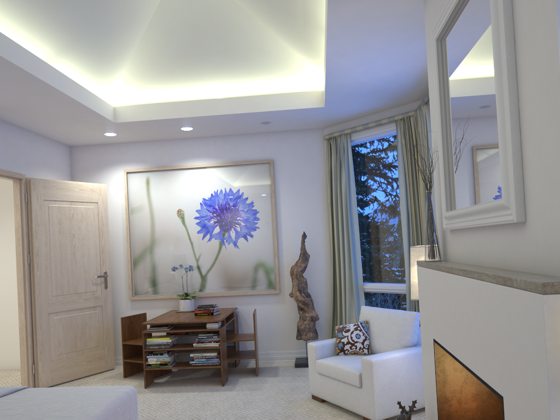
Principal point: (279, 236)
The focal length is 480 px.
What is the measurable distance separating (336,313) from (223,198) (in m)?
1.75

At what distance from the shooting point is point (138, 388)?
4478mm

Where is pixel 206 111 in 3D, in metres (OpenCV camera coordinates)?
(-0.69, -1.17, 4.53)

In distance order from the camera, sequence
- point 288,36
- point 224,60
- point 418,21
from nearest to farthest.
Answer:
point 418,21 → point 288,36 → point 224,60

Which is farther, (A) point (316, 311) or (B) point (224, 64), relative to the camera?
(A) point (316, 311)

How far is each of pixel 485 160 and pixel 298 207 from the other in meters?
3.62

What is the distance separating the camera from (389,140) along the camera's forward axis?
473cm

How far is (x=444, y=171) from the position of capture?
7.14 ft

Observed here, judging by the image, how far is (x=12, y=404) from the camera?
2.43 meters

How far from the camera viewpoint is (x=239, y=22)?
400cm

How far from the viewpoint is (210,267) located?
534cm

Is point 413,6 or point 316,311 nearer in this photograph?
point 413,6

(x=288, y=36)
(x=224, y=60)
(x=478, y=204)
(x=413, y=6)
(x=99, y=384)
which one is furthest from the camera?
(x=99, y=384)

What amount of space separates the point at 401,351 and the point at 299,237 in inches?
82.9

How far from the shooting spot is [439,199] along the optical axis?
94.5 inches

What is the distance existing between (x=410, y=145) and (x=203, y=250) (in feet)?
8.03

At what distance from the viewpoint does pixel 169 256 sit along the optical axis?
538cm

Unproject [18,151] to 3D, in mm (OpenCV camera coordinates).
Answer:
(-2454, -790, 4542)

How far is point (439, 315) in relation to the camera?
211 centimetres

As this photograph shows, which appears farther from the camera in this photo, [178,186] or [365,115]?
[178,186]

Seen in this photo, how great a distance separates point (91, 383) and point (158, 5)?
352 centimetres

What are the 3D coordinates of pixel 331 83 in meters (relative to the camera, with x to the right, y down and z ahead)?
(0.40, -1.20, 3.81)

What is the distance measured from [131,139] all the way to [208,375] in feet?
8.73
